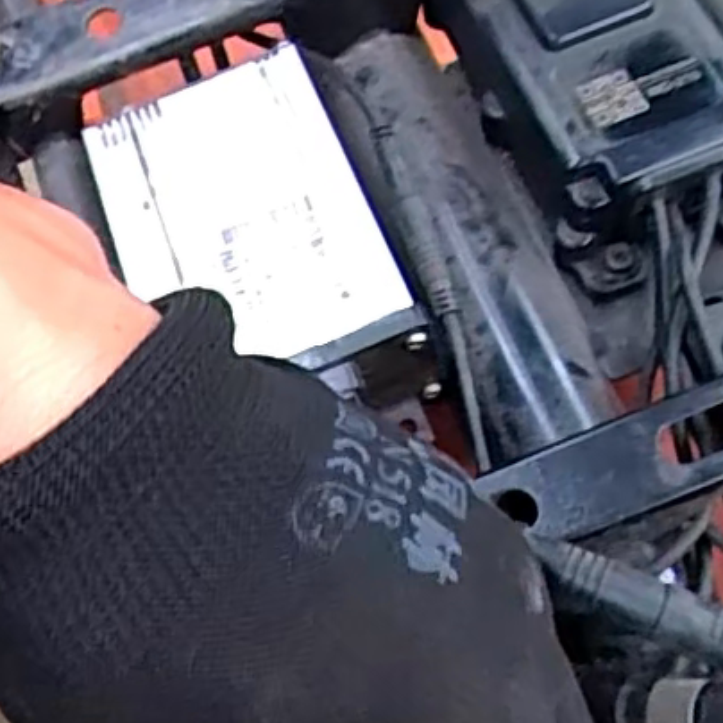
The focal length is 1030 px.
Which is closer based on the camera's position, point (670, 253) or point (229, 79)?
point (670, 253)

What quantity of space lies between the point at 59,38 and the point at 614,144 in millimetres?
159

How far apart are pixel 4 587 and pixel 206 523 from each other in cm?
2.8

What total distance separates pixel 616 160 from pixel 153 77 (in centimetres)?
13.4

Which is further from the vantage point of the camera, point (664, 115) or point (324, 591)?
point (664, 115)

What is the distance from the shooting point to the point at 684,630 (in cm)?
18.7

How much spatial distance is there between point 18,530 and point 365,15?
21.7 centimetres

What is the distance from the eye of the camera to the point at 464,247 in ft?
0.91

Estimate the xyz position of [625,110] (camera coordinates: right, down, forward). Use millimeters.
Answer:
(70, -67, 270)

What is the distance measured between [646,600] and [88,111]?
0.20m

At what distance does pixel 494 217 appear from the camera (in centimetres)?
28.7

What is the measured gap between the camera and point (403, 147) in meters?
0.29

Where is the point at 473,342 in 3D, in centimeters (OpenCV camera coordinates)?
(2.9, -0.5, 26.9)

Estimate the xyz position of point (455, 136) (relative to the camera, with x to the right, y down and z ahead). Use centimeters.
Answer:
(2.8, -6.6, 30.2)

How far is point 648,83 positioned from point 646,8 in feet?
0.08

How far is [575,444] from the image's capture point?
231 millimetres

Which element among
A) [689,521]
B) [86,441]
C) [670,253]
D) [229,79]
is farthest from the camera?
[229,79]

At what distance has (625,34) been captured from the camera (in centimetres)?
27.9

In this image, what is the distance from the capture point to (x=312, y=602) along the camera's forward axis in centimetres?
14.5

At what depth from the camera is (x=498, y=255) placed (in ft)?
0.91

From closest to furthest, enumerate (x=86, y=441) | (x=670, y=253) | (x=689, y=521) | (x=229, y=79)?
(x=86, y=441)
(x=689, y=521)
(x=670, y=253)
(x=229, y=79)

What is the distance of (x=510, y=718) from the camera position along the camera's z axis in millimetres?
152

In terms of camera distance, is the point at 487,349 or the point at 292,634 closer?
the point at 292,634
